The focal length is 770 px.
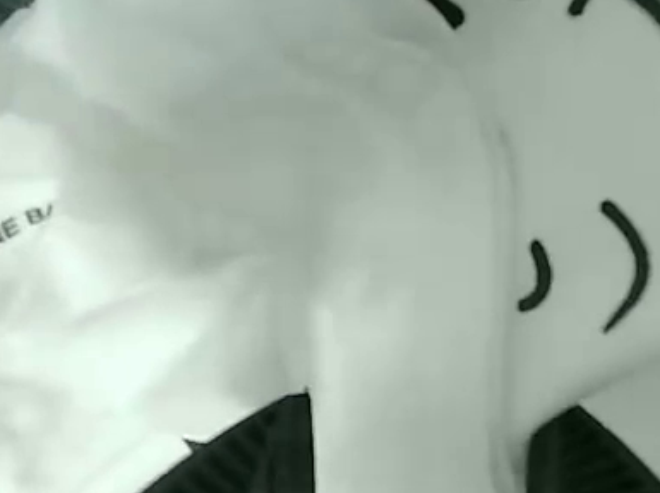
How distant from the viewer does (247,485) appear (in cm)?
11.8

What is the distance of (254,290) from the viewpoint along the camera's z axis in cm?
14.6

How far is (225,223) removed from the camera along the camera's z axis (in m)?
0.146

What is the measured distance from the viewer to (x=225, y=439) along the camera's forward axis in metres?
0.128

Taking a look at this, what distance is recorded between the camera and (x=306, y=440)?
0.441ft

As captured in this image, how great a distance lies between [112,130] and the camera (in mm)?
144

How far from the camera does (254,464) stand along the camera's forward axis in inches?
4.84

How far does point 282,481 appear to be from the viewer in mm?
130

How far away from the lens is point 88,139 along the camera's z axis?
0.469ft
